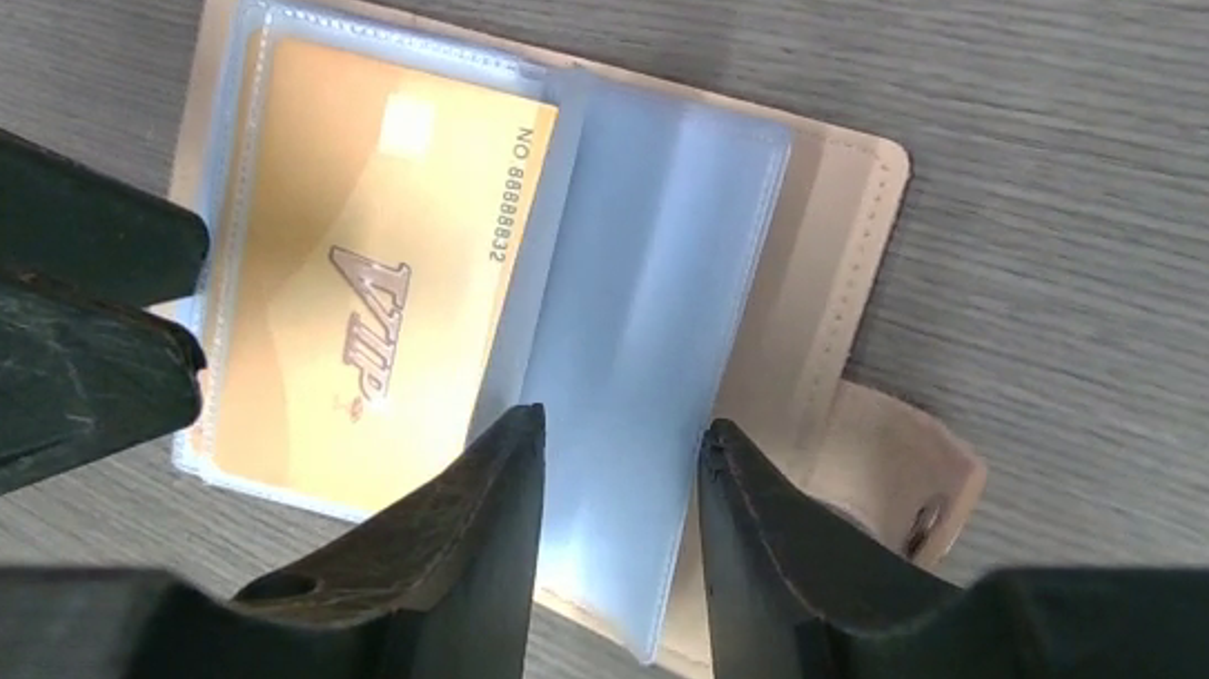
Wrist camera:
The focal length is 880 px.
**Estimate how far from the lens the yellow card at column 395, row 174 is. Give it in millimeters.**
About 162 mm.

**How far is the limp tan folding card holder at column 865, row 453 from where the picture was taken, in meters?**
About 0.150 m.

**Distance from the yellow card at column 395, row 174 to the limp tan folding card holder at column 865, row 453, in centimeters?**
About 9.9 cm.

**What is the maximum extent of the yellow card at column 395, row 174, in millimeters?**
About 85 mm.

